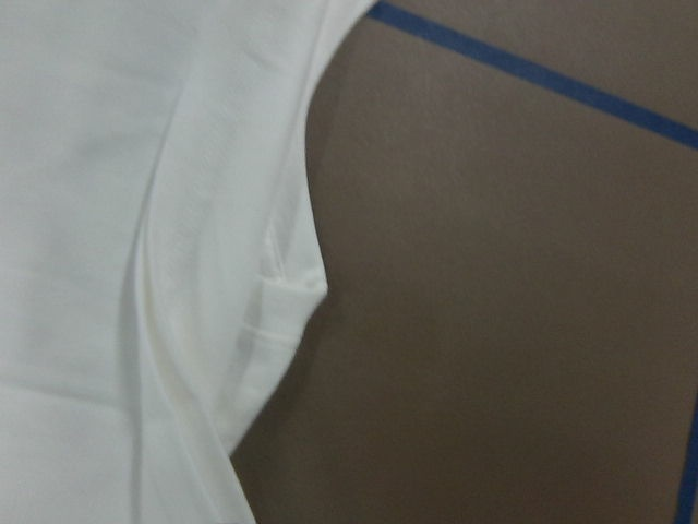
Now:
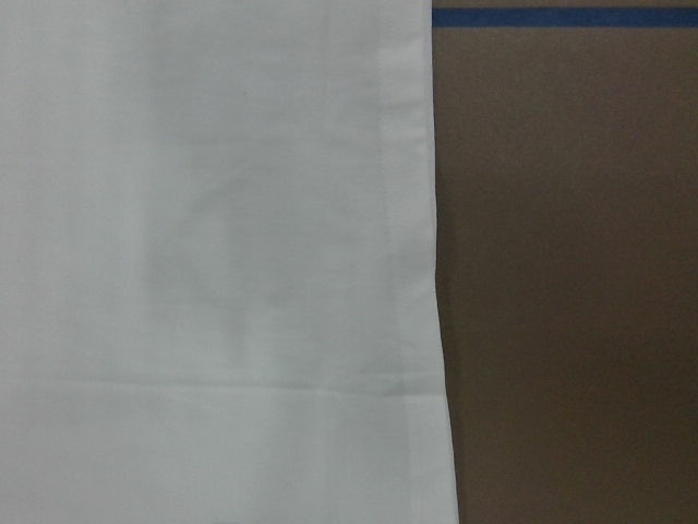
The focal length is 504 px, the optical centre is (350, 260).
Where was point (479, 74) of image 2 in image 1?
[461, 110]
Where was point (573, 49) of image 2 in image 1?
[553, 118]
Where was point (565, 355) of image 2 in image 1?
[479, 432]
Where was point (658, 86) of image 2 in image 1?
[617, 181]
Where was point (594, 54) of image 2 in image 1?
[570, 130]
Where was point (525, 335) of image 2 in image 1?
[444, 402]
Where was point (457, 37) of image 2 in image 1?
[448, 64]
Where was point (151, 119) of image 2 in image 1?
[57, 19]
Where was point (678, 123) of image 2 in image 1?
[627, 222]
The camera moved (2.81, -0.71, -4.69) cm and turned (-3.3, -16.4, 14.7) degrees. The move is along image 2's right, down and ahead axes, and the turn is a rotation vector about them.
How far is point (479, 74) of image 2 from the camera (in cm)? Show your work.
Match in image 1: (461, 110)
Lens distortion: small
With the camera's turn undone = (461, 110) rotated by (3.3, 16.4, -14.7) degrees = (576, 14)
Parallax in x = 576 - 479 = 97 px
Pixels from centre = 576 - 350 = 226 px
Depth = (focal length · move right - pixels from centre · move ahead) / parallax = (504 · 2.81 - 226 · (-4.69)) / 97 = (1416.24 - (-1059.94)) / 97 = 2476.18 / 97 = 25.5 cm
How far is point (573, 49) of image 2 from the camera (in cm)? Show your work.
Match in image 1: (553, 118)
Lens distortion: small
With the camera's turn undone = (553, 118) rotated by (3.3, 16.4, -14.7) degrees = (695, -18)
Parallax in x = 695 - 573 = 122 px
Pixels from centre = 695 - 350 = 345 px
Depth = (focal length · move right - pixels from centre · move ahead) / parallax = (504 · 2.81 - 345 · (-4.69)) / 122 = (1416.24 - (-1618.05)) / 122 = 3034.29 / 122 = 24.9 cm
